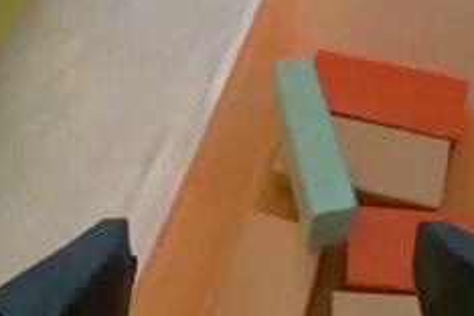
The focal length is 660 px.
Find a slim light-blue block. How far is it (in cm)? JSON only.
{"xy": [312, 152], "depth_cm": 21.3}
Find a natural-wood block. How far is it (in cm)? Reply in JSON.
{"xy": [262, 292], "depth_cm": 21.9}
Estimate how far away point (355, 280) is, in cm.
21.7
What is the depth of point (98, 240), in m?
0.096
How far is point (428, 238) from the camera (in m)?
0.099
